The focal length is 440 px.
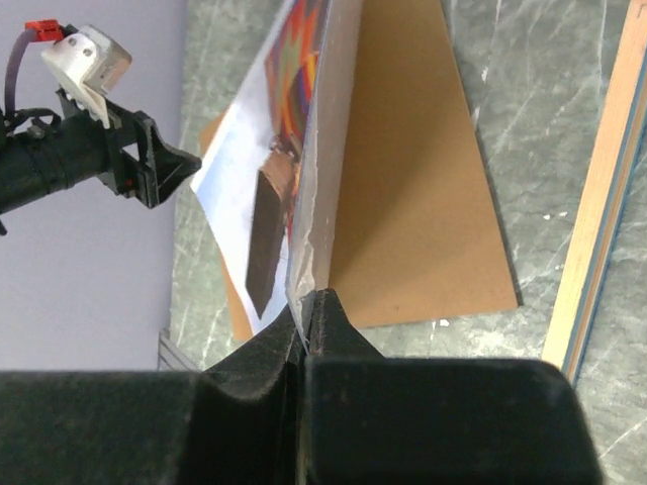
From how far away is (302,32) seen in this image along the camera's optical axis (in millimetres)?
466

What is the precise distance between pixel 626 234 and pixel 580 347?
0.260 ft

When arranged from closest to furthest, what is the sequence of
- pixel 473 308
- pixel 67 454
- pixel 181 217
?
pixel 67 454 → pixel 473 308 → pixel 181 217

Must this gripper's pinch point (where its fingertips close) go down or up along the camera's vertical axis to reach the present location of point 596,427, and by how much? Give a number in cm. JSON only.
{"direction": "down", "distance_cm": 10.7}

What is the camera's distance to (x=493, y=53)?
1.054 ft

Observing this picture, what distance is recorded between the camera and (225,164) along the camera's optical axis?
23.44 inches

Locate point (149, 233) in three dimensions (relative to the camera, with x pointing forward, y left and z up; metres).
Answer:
(0.728, 0.287, 0.014)

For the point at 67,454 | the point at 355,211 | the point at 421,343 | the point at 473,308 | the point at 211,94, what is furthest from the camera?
the point at 211,94

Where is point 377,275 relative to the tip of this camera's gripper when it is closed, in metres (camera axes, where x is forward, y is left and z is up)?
(0.270, -0.054, -0.013)

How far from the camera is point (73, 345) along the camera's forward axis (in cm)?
69.8

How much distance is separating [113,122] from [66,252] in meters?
0.346

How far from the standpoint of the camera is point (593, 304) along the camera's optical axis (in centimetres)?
28.1

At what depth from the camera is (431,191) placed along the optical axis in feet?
1.207

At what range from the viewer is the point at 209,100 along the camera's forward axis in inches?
24.54

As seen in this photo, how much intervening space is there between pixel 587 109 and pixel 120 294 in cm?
69.8

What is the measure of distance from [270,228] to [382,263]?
6.82 inches

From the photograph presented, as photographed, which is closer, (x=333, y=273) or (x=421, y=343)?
(x=421, y=343)

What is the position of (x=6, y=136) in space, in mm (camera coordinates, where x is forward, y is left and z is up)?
(369, 265, 88)

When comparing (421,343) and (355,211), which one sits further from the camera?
(355,211)

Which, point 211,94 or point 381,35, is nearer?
point 381,35

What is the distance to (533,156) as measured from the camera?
306 millimetres

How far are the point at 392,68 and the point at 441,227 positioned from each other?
5.83 inches

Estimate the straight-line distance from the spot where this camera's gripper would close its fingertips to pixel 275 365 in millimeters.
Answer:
70

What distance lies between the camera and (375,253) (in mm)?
418

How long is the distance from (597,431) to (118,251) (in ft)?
2.191

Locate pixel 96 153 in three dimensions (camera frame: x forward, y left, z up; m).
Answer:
(0.404, 0.208, 0.082)

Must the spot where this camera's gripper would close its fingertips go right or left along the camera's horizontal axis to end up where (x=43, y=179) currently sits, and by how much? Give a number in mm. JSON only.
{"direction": "left", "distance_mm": 237}
